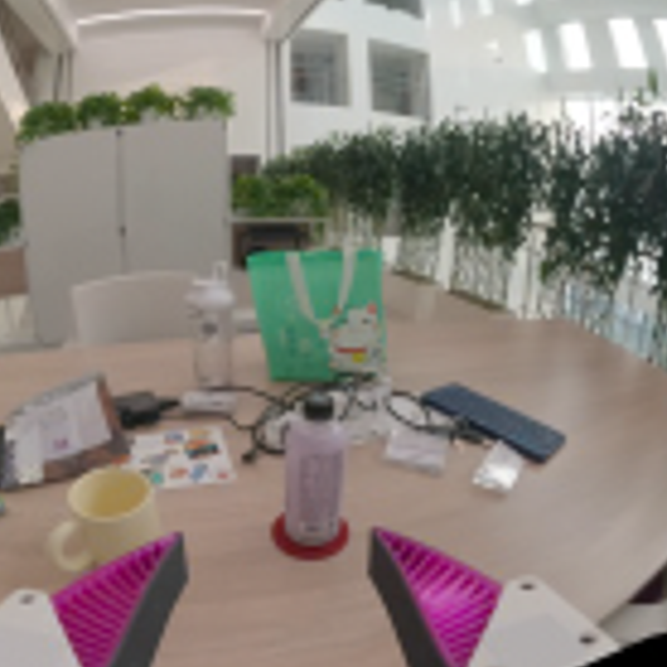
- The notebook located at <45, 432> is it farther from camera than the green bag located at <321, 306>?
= No.
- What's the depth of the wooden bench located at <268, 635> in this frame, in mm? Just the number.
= 302
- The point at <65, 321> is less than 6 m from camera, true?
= Yes.
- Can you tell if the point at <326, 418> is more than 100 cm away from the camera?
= No.
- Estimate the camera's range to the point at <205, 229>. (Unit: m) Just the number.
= 2.80
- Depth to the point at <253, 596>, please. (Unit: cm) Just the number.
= 35
